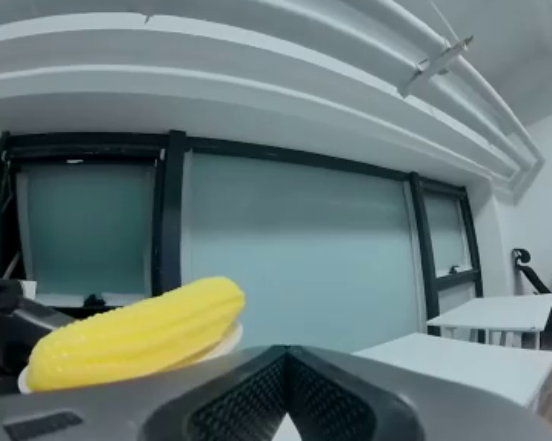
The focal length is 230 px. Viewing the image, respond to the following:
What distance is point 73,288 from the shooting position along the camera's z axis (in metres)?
0.81

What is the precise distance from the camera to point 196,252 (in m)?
1.03

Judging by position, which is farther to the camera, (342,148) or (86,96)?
(342,148)

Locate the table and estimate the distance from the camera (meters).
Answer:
(465, 361), 0.512 meters

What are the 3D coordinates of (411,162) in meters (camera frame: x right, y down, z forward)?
(0.939, -0.418, 1.469)

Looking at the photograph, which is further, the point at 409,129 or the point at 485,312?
the point at 409,129

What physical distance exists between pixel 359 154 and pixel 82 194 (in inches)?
59.05

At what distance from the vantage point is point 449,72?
105.8 cm

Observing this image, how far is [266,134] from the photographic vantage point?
1.14 metres

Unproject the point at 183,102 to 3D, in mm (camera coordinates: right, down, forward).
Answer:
(-368, -475, 853)

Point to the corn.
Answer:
(134, 329)

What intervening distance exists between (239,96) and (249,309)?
0.96m

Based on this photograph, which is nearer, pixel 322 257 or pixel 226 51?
pixel 226 51

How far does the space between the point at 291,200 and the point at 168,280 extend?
745 millimetres

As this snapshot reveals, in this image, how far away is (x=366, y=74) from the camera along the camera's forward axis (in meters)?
1.08

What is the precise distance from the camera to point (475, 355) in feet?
1.72

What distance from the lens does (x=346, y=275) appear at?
129.6 cm

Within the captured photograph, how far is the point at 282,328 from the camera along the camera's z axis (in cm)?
109.0

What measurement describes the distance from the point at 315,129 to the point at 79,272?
1.28 m
